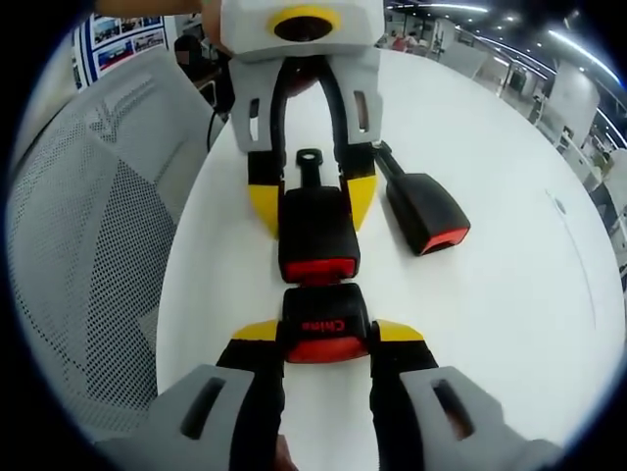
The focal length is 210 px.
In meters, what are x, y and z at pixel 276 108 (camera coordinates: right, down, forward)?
(-0.026, -0.076, 0.107)

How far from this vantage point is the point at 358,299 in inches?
4.63

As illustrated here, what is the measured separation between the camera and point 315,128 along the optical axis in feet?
0.884

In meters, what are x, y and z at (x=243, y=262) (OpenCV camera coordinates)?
(-0.060, 0.021, 0.156)

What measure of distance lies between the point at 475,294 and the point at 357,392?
128 mm

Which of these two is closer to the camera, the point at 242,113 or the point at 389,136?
the point at 242,113

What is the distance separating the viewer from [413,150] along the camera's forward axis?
0.245m

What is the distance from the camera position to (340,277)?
0.134 m

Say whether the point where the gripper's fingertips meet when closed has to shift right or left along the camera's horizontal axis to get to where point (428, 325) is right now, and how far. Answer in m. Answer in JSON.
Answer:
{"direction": "right", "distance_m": 0.076}

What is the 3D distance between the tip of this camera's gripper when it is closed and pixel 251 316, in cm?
5.3

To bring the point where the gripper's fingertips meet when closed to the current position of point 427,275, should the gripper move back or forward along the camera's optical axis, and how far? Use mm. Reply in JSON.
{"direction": "forward", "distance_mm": 26}

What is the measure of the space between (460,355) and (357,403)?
86 millimetres

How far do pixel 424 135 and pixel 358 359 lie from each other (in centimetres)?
31.1

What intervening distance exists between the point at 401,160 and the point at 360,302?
19.1 centimetres

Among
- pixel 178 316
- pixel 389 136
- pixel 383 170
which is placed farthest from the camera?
pixel 389 136

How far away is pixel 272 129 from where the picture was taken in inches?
4.40

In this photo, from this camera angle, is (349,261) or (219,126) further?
(219,126)

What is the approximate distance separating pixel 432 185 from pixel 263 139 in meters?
0.144

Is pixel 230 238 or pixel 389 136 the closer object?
pixel 230 238

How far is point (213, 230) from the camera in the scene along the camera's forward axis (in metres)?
0.173

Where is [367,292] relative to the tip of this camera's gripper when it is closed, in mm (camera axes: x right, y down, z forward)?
(31, -20, 19)

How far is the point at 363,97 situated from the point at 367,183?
6.0cm

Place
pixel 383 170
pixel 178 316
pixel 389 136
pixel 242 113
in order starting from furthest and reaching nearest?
pixel 389 136 > pixel 383 170 > pixel 178 316 > pixel 242 113

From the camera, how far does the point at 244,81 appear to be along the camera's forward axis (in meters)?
0.092

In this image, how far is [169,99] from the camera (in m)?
0.187

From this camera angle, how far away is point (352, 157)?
129 millimetres

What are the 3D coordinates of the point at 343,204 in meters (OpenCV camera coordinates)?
(0.017, -0.022, 0.149)
